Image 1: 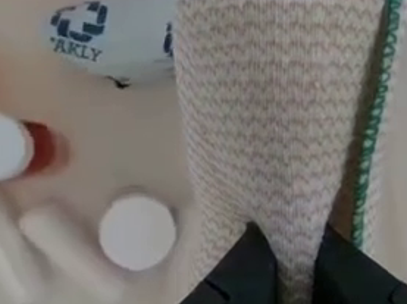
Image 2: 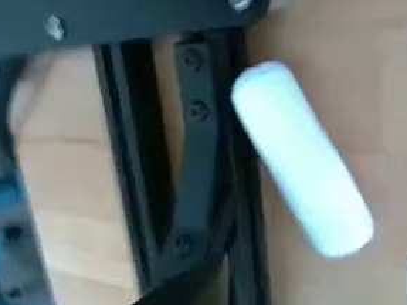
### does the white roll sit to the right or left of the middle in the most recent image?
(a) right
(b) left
a

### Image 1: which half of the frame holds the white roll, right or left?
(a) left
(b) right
a

